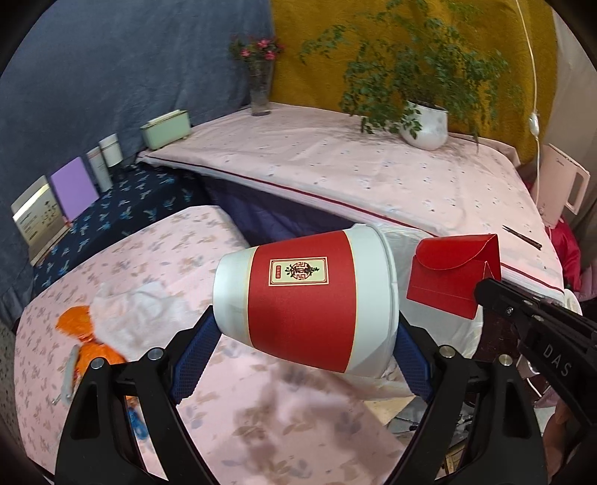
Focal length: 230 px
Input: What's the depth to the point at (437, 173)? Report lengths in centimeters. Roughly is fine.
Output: 47 cm
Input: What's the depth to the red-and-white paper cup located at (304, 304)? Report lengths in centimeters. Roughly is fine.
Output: 10 cm
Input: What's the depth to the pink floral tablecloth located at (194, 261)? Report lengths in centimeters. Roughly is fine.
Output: 34 cm
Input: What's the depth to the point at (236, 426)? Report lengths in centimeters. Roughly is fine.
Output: 17 cm
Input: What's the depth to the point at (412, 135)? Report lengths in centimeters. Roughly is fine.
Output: 57 cm
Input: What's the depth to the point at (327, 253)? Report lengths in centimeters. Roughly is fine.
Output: 11 cm
